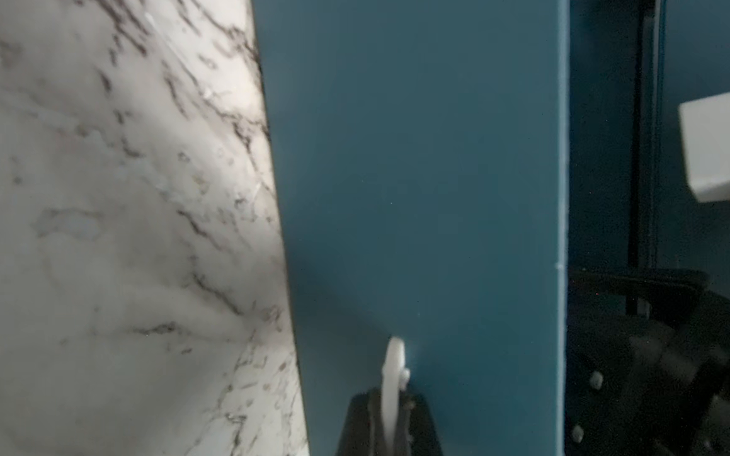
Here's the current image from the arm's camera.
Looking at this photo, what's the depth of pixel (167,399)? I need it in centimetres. It's roughly 9.5 cm from the lens.
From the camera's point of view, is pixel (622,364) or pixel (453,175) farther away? I'd go with pixel (622,364).
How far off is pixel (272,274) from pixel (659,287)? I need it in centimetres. 13.8 cm or so.
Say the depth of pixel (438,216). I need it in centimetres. Looks like 8.4 cm.
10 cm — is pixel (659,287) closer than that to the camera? No
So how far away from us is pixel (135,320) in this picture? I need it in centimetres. I'd estimate 8.7 cm.
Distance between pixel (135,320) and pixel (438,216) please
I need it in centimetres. roughly 6.2 cm
